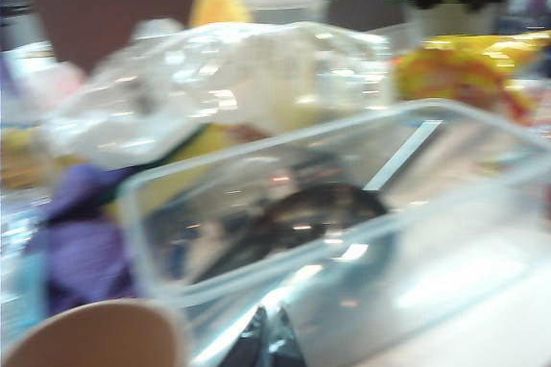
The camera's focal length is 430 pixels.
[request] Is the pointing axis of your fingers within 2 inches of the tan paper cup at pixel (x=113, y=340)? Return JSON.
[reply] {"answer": false}
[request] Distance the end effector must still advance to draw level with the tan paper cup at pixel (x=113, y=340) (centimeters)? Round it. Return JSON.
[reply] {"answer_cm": 7}
